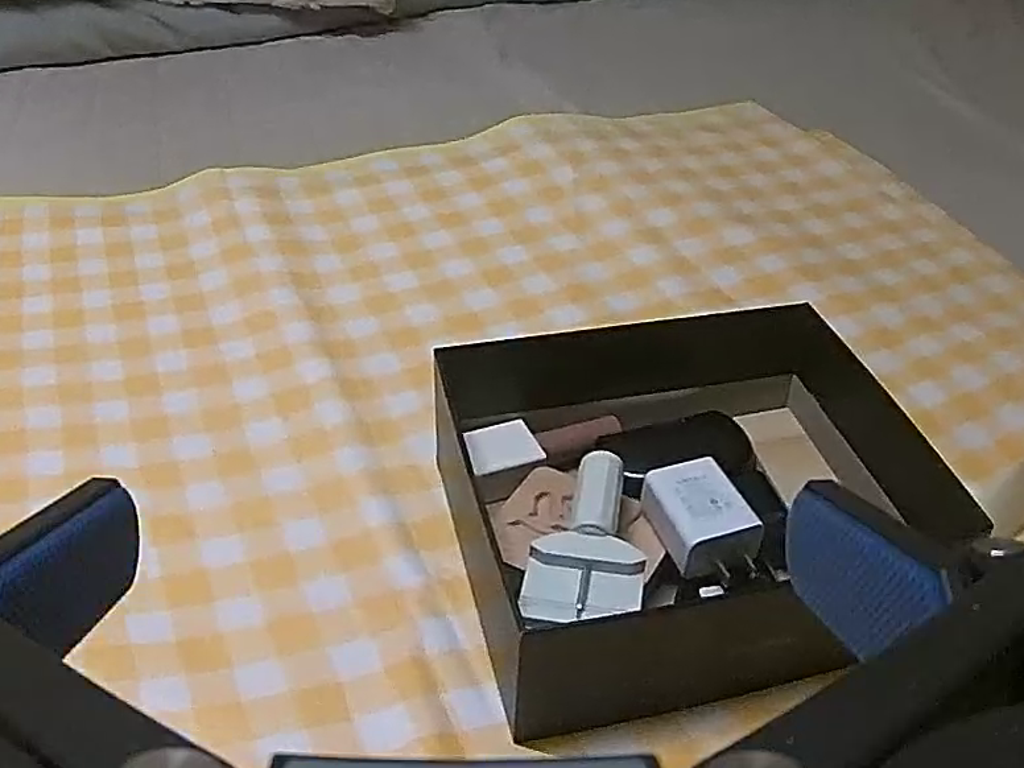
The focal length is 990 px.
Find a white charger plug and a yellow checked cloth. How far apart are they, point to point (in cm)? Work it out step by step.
White charger plug: at (704, 503), depth ≈ 38.9 cm
Yellow checked cloth: at (70, 325), depth ≈ 56.9 cm
Gap across the image ≈ 34.3 cm
Depth gap = 56.9 - 38.9 = 18.0 cm
Straight-line distance = √(gap across the image² + depth gap²) = √(34.3² + 18.0²) = 38.7 cm
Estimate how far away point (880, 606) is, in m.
0.10
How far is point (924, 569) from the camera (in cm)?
9.4
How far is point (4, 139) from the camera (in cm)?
79.5
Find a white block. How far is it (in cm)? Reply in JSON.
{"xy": [502, 448], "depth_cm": 45.6}
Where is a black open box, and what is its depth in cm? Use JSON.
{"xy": [875, 417], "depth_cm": 42.0}
